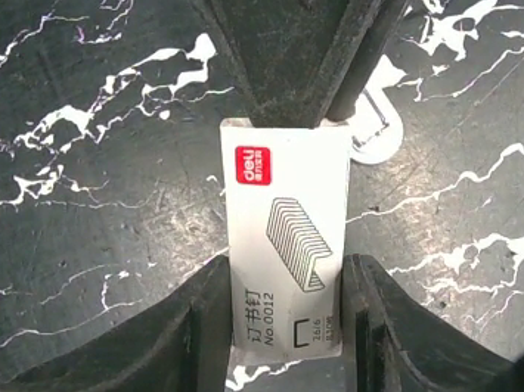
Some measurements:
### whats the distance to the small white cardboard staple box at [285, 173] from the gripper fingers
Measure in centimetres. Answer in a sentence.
The gap between the jaw tips and the small white cardboard staple box is about 3.4 centimetres.

